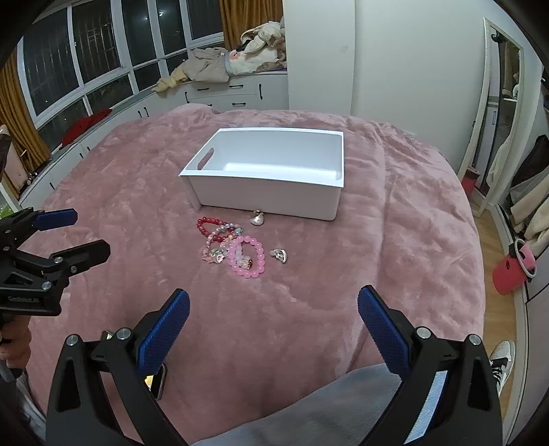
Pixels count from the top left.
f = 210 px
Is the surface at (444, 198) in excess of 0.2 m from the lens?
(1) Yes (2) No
(1) Yes
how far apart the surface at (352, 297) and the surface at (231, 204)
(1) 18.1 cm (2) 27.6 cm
(2) 27.6 cm
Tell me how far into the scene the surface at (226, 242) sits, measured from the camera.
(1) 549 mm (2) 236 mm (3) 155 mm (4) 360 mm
(4) 360 mm
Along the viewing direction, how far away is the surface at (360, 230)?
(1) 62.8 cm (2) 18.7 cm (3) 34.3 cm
(3) 34.3 cm
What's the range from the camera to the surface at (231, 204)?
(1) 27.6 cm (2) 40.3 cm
(2) 40.3 cm
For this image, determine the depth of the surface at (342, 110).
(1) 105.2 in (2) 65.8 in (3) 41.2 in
(3) 41.2 in
